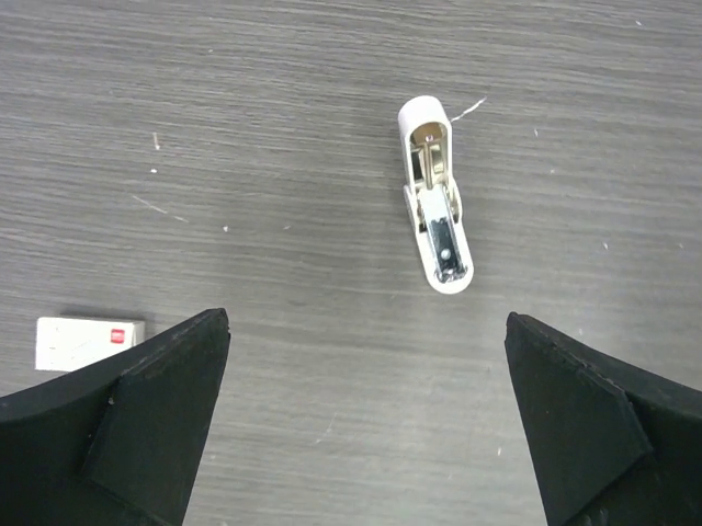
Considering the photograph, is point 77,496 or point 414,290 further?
point 414,290

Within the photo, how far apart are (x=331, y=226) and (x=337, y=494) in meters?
0.160

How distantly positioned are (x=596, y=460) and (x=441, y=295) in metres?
0.192

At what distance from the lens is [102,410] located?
3.25 inches

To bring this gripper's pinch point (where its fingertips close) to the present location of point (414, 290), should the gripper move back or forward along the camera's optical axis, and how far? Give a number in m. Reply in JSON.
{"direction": "forward", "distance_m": 0.130}

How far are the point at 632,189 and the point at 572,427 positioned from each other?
8.80 inches

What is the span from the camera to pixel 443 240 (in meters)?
0.266

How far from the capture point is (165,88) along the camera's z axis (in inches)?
11.33

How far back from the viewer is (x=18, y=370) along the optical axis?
29.4 centimetres

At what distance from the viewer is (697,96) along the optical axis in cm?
26.8

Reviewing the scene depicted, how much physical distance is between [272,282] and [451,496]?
16.6 centimetres

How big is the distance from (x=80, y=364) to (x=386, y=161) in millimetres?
211

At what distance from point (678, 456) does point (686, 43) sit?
299 mm

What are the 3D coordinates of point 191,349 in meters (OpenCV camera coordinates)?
(-0.040, 0.022, 0.121)

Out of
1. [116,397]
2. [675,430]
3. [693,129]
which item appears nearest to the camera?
[675,430]

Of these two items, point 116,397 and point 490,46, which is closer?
point 116,397

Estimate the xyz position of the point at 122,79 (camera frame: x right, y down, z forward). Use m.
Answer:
(-0.137, -0.110, 0.290)

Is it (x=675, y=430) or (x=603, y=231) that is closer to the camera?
(x=675, y=430)

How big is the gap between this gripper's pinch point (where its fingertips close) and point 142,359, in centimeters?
6.8

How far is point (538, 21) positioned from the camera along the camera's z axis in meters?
0.273

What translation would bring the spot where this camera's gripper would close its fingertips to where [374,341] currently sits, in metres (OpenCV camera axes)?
(0.010, 0.028, 0.131)

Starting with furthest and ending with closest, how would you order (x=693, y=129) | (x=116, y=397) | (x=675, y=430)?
(x=693, y=129)
(x=116, y=397)
(x=675, y=430)

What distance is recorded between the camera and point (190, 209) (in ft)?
0.942

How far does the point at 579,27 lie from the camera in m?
0.272

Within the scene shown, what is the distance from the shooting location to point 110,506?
0.085 metres

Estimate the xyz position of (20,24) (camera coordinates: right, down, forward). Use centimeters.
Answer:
(-19.9, -14.4, 29.3)

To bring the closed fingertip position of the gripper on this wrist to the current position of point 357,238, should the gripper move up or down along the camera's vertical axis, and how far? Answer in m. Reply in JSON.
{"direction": "up", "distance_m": 0.033}
